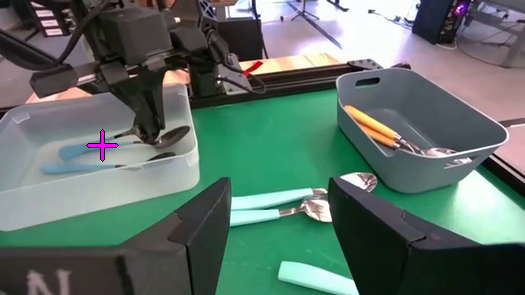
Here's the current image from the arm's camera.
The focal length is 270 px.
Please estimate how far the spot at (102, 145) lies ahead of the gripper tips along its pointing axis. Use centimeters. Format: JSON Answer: {"answer_cm": 28.4}
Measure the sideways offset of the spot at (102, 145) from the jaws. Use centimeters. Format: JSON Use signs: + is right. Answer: {"right_cm": -25.5}
